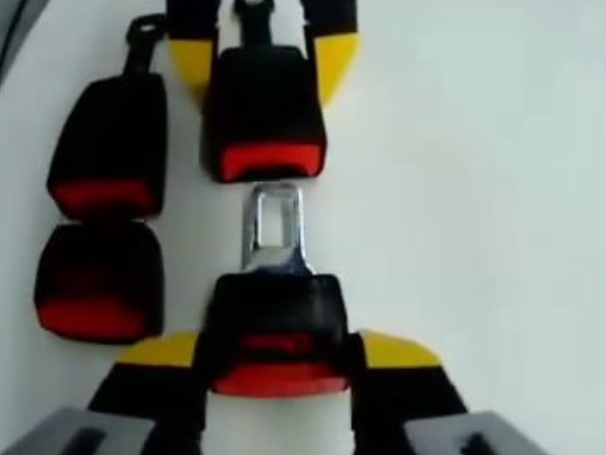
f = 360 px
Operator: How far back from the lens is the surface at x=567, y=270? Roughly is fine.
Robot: It's 0.17 m away.
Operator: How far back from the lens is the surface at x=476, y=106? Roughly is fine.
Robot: It's 0.20 m away.
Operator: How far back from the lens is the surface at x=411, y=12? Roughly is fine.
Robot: It's 0.24 m away.
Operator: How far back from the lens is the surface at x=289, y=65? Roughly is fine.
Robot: It's 0.16 m away.
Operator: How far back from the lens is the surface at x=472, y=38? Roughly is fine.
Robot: It's 0.23 m away.
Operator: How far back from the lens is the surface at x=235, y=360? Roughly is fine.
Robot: It's 0.11 m away.
